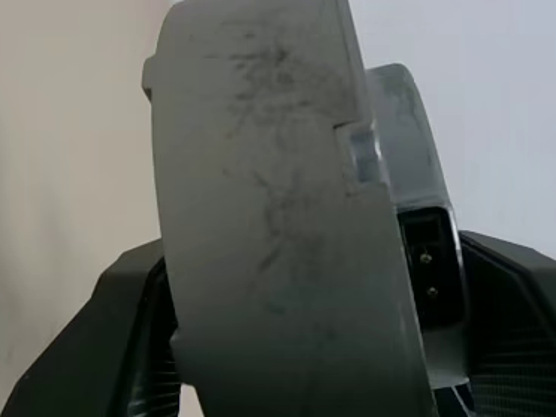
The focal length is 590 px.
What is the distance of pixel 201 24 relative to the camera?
8.6cm

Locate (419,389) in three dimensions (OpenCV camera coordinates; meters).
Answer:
(0.017, 0.021, 0.070)

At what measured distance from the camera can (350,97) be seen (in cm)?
7.6

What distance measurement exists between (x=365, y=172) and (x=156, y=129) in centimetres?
2.9

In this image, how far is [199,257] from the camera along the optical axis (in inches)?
2.80

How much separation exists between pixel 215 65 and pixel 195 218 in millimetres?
23

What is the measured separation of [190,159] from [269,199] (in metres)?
0.01

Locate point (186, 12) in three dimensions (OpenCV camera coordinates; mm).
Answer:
(-14, -30, 89)

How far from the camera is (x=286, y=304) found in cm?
6.9

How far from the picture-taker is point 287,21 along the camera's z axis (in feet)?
0.27

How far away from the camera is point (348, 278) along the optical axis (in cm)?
6.9

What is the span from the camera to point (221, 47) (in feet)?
0.27

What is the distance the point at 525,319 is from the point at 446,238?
0.054ft

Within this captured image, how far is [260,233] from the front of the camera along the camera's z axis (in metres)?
0.07

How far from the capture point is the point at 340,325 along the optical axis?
0.07 m

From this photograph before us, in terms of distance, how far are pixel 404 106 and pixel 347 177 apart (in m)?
0.03

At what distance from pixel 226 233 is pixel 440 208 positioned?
0.03 meters

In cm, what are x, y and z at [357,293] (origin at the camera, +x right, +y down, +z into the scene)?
(0.9, 1.0, 6.9)
